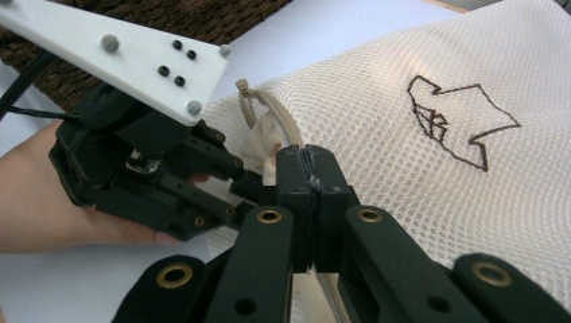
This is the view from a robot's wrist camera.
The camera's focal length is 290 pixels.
Find the small dark line drawing. Give the pixel, then the depth in m.
x=465, y=117, 0.232 m

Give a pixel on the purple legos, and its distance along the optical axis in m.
purple legos not visible

